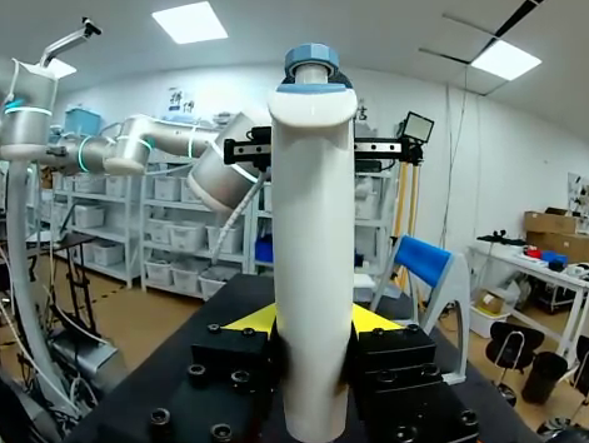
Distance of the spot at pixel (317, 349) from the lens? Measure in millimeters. 94 millimeters
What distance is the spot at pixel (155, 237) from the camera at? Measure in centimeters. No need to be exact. 240 centimeters
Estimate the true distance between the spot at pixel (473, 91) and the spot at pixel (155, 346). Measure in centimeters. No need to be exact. 416 centimeters
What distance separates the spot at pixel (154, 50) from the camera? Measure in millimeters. 2254 millimeters
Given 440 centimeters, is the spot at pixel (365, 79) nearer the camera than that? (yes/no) yes
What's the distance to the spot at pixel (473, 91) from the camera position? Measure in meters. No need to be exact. 2.43 meters
